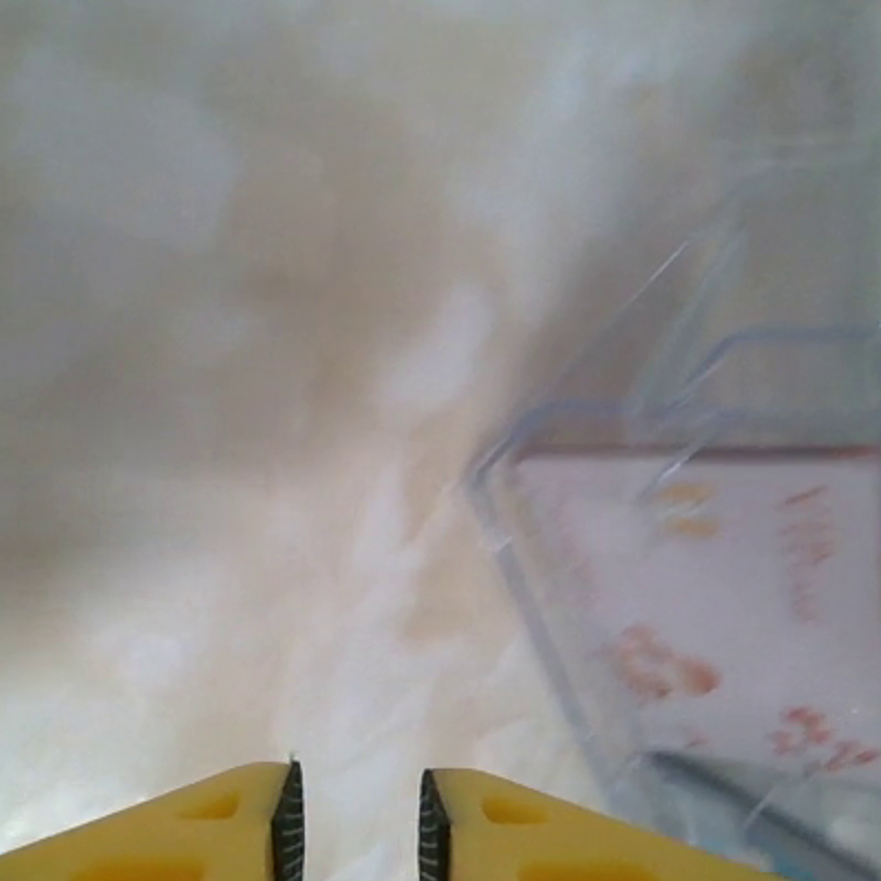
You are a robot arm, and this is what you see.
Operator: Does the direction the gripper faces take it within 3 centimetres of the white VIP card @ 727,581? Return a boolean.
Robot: false
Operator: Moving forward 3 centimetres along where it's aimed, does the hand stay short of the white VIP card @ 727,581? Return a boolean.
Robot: true
